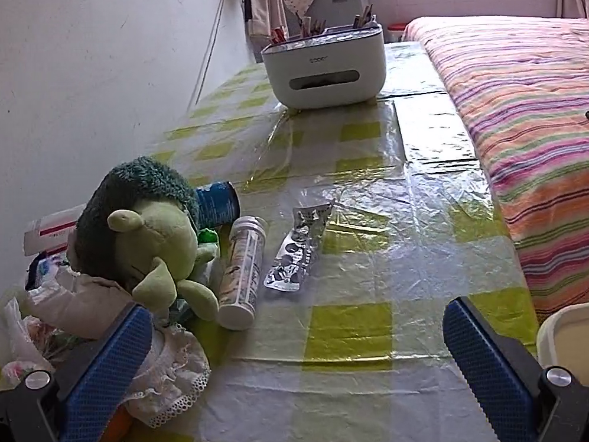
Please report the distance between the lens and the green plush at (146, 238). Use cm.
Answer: 22.0 centimeters.
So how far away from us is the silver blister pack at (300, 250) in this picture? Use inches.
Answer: Estimated at 12.1 inches.
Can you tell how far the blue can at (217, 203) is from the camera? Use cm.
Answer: The camera is 35.2 centimeters from the blue can at (217, 203).
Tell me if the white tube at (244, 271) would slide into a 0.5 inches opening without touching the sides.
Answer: Nope
